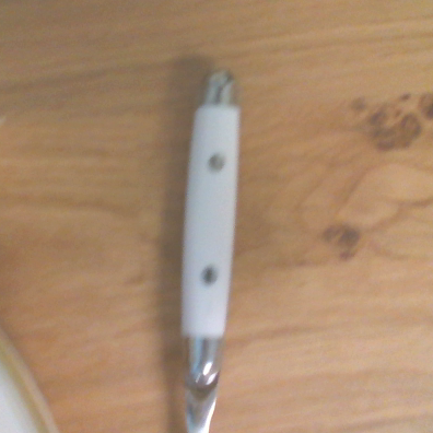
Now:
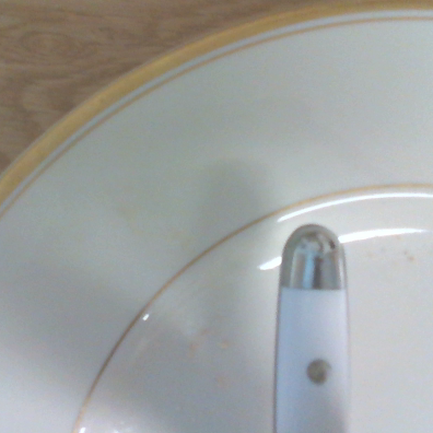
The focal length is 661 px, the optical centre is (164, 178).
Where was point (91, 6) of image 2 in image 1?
out of view
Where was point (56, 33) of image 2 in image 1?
out of view
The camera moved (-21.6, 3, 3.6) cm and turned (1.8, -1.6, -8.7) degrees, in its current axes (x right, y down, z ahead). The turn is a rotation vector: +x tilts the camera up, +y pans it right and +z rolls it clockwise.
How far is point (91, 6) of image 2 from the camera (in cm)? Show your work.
In image 1: out of view, so can't triangulate
Depth by eye ≈ 17.6 cm
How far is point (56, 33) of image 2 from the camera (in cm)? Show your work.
In image 1: out of view, so can't triangulate
Depth by eye ≈ 17.4 cm
